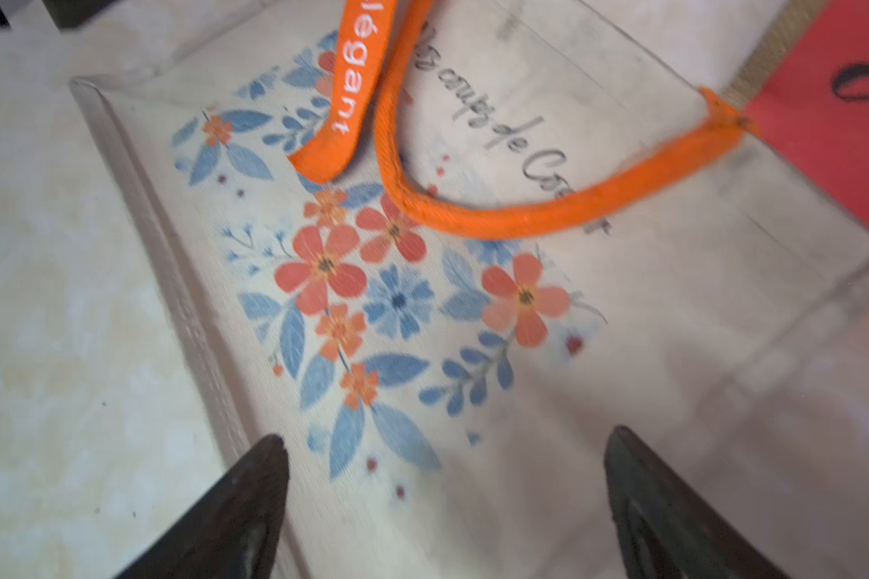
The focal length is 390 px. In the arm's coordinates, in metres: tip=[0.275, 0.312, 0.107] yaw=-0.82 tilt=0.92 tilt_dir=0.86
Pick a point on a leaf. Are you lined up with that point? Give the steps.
Leaf: pixel (400, 433)
Where the gripper would land if lowered vertically: (477, 446)
Gap right in the image: about -0.033 m
Gap up in the image: about 0.005 m
Image right, in the arm's axes = (cos(yaw), sin(yaw)) = (cos(-0.82), sin(-0.82)) = (0.682, -0.731)
Image up, in the arm's axes = (-sin(yaw), cos(yaw)) = (0.731, 0.682)
Move = gap right * image right + gap up * image up = -0.033 * (0.682, -0.731) + 0.005 * (0.731, 0.682) = (-0.019, 0.028) m
Goal = tip + move = (0.275, 0.312) + (-0.019, 0.028) = (0.256, 0.340) m
Distance to move = sqrt((-0.019)^2 + 0.028^2) = 0.034 m
Lined up (within 0.02 m)? 0.034 >= 0.02, so no
